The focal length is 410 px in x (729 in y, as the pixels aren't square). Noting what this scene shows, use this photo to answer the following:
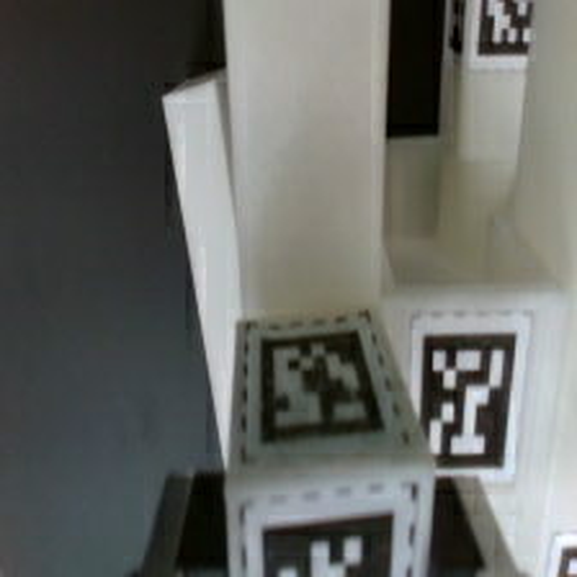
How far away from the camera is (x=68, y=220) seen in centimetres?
19.2

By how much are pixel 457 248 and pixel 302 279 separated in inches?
3.92

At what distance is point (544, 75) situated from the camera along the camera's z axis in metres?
0.10

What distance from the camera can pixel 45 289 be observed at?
0.656ft

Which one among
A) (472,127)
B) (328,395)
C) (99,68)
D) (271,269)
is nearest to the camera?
(328,395)

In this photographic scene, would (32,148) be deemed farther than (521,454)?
Yes

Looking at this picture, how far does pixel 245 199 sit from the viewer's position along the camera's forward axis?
3.24 inches

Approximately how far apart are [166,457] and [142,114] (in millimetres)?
100

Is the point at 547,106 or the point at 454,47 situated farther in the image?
the point at 454,47

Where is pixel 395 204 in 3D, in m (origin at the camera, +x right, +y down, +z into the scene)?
(0.045, -0.020, 0.179)

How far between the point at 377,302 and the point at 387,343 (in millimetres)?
14

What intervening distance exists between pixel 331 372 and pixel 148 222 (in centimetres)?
14.4

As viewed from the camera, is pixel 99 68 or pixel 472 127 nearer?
pixel 472 127

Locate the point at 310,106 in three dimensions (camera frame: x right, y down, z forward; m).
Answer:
(0.003, -0.019, 0.078)

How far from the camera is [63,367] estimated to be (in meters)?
0.21

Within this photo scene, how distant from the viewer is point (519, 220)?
0.11m

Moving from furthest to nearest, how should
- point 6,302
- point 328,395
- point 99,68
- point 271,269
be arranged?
point 6,302 > point 99,68 > point 271,269 > point 328,395

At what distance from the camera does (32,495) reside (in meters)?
0.23

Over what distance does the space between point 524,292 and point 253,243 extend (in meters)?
0.06

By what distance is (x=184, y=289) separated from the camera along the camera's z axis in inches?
7.73

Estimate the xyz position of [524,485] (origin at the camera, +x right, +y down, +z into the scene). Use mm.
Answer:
(57, 28, 100)

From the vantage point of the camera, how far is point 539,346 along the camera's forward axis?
0.09 metres

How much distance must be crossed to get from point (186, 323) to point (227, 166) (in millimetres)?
67
